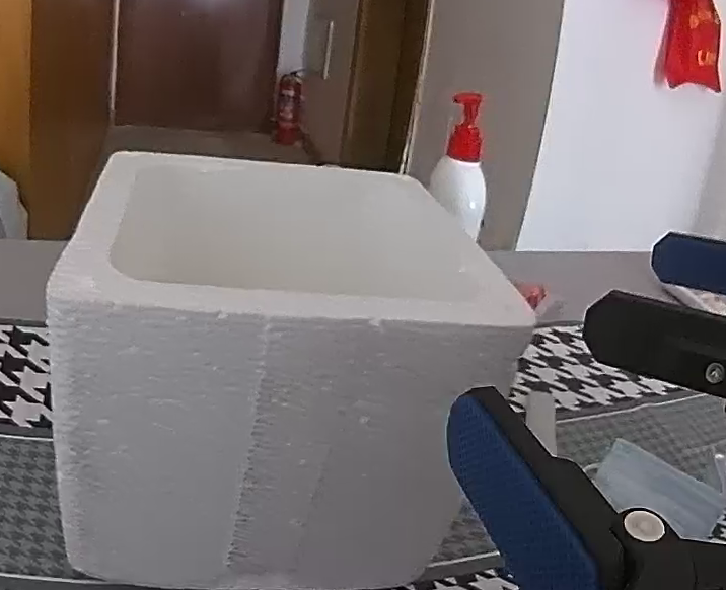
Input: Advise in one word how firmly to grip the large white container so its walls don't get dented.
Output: Gently
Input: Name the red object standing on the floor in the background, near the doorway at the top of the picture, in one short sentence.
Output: It is a fire extinguisher.
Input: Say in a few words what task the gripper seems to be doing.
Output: Handling a foam container
Input: camera to the white foam box at (286,378) distance pls
Answer in m. No need to be exact. Leave out the unit.
Output: 0.2
Input: What's the depth to pixel (679,141)? Answer in m. No need to be exact. Leave out the unit.
Output: 1.7
Input: Give me the range from the camera to pixel (79,122). Answer in m. No need to be exact. Leave out the unit.
Output: 2.1
